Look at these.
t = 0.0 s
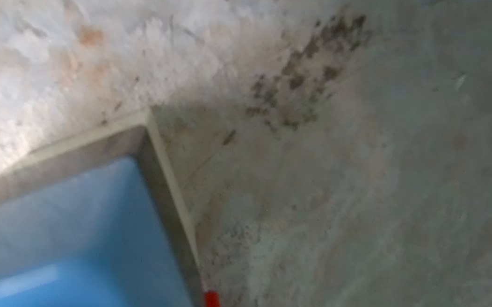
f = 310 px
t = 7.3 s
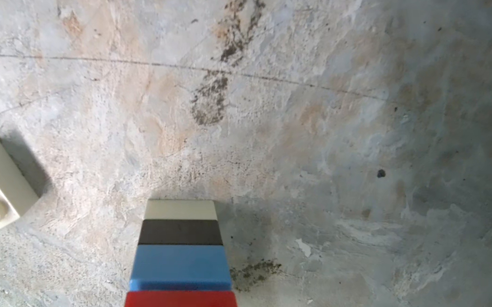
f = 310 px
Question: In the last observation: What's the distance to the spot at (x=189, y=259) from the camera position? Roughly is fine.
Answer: 4 inches.

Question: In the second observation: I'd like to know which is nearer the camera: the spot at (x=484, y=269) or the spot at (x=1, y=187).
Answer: The spot at (x=1, y=187) is closest.

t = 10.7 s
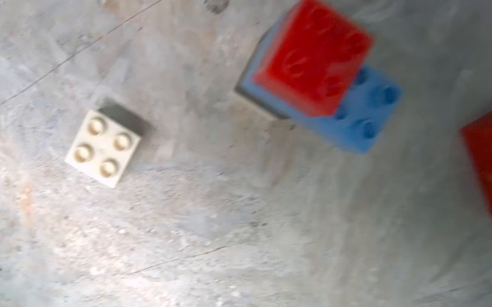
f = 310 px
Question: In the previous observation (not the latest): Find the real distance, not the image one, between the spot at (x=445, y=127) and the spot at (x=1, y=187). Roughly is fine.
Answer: About 8 inches.

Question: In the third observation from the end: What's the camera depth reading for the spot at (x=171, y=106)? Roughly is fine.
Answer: Its depth is about 3 inches.

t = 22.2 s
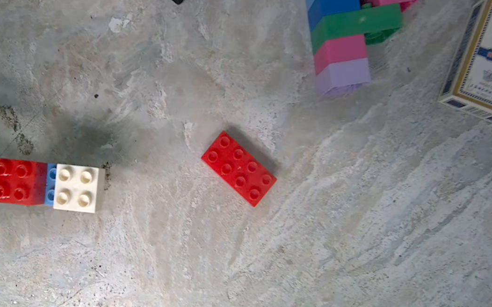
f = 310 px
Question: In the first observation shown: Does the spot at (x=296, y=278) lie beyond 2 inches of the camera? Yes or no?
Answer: Yes.

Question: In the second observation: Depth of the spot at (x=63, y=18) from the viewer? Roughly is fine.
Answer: That's 5 inches.

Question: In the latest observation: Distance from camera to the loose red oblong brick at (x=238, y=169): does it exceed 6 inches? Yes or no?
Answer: Yes.

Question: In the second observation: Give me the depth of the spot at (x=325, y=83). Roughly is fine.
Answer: Depth: 6 inches.

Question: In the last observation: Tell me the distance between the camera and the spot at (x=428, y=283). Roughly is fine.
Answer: Somewhere near 13 inches.

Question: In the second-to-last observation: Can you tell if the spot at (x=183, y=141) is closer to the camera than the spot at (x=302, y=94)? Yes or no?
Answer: No.

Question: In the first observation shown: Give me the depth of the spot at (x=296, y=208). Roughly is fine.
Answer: Depth: 3 inches.

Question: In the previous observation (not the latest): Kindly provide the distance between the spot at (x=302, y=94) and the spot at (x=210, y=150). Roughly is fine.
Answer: Best guess: 3 inches.

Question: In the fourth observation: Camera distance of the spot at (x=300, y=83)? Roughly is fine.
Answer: It's about 13 inches away.

